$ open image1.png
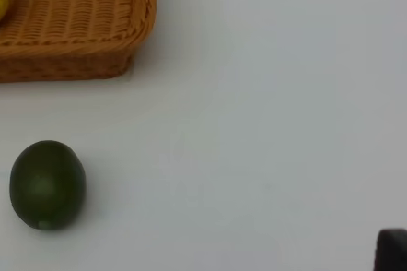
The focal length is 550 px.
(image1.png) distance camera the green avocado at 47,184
40.9 centimetres.
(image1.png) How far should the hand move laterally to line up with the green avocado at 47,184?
Left: 8.5 centimetres.
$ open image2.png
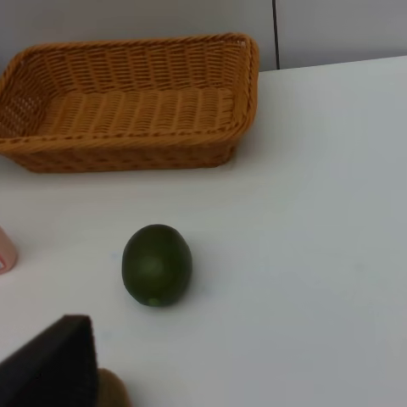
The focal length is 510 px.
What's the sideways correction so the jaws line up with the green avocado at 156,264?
Left: 8.5 centimetres.
